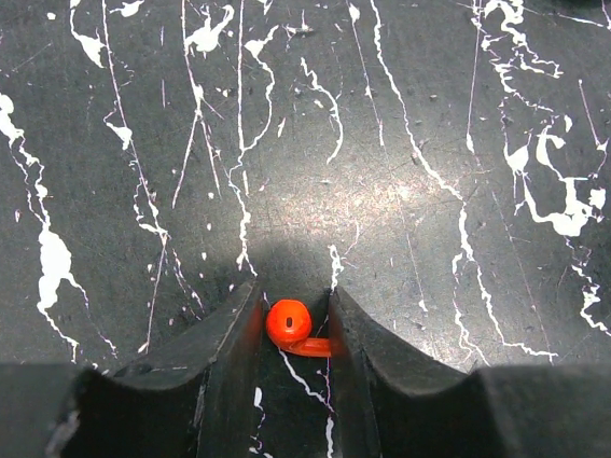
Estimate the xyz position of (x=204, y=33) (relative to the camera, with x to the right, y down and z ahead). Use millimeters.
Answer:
(-37, -72, 157)

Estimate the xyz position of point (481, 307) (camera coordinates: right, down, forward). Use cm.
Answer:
(6.5, 2.9, 15.5)

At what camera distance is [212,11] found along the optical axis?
157 mm

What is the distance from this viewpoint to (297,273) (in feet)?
0.50

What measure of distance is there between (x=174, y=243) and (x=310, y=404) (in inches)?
2.98

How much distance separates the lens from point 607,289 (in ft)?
0.52

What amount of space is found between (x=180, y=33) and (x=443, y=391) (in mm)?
157

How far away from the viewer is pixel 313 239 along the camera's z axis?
15.3 cm

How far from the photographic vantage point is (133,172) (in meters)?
0.15

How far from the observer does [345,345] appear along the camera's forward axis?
0.307 feet

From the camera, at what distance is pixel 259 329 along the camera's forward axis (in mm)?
131

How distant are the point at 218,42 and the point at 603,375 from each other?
157 mm

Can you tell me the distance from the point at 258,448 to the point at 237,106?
12.3cm

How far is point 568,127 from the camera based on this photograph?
0.16 metres

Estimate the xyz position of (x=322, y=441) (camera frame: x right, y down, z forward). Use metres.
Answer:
(0.006, 0.076, 0.148)

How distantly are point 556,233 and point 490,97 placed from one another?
0.186 feet

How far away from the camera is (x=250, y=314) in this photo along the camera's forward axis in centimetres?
11.3

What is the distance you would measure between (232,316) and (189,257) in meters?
0.05
